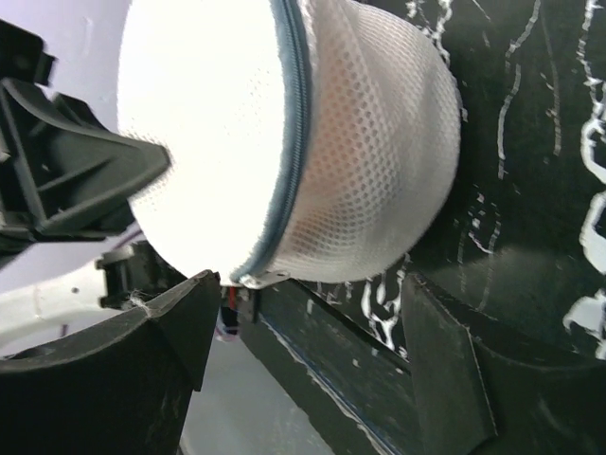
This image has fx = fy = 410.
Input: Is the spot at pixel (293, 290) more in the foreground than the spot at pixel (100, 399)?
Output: No
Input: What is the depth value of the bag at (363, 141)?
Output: 16.2 centimeters
